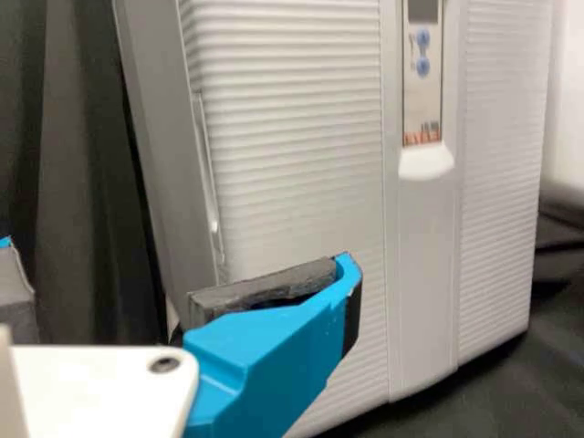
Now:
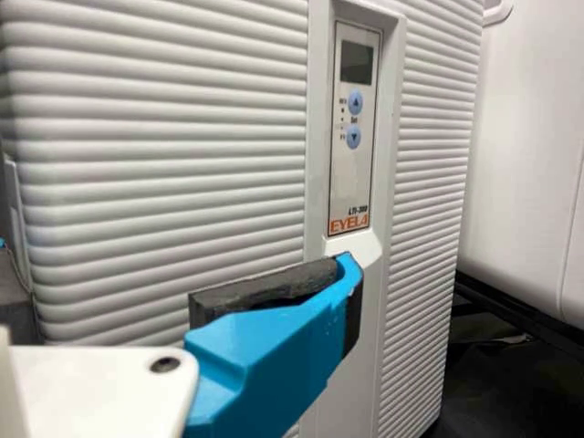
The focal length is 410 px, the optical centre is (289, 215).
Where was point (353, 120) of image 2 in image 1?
[422, 53]
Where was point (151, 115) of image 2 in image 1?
[272, 58]
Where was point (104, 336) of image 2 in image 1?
[251, 200]
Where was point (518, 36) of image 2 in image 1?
out of view
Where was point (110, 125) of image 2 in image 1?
[250, 65]
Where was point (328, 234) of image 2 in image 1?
[404, 144]
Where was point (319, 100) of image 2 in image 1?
[391, 38]
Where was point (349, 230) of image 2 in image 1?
[422, 143]
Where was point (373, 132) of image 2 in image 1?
[441, 59]
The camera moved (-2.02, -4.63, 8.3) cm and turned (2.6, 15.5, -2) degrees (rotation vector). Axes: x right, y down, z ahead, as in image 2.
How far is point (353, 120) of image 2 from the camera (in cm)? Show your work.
Match in image 1: (422, 53)
Lens distortion: small
With the camera's turn undone = (422, 53) rotated by (-2.6, -15.5, 2) degrees = (310, 84)
Shift in x = 310 - 353 = -43 px
Pixels from centre = 310 - 289 = 21 px
Depth = (focal length * move right - pixels from centre * move ahead) / shift = (410 * (-2.02) - 21 * 8.3) / (-43) = (-828.2 - 174.3) / (-43) = -1002.5 / (-43) = 23.3 cm
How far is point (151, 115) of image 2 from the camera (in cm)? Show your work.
Match in image 1: (272, 58)
Lens distortion: small
With the camera's turn undone = (272, 58) rotated by (-2.6, -15.5, 2) degrees = (164, 70)
Shift in y = 70 - 115 = -45 px
Pixels from centre = 70 - 215 = -145 px
Depth = (focal length * move down - pixels from centre * move ahead) / shift = (410 * (-4.63) - (-145) * 8.3) / (-45) = (-1898.3 - (-1203.5)) / (-45) = -694.8 / (-45) = 15.4 cm
